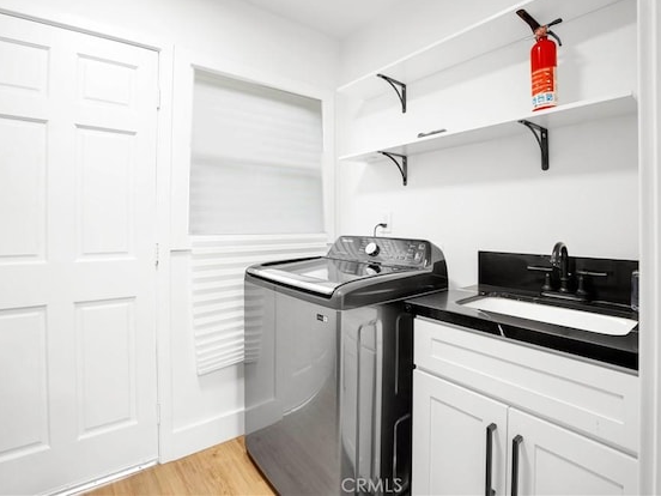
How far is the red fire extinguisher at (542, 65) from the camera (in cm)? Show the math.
Edges: (523, 8), (540, 110)
True size ~ 39.1 cm
Apparent size = sqrt((540 - 523)**2 + (110 - 8)**2) = 103 px
Focal length ~ 350 px
Distance = focal length * true size / apparent size = 350 * 39.1 / 103 = 132.9 cm
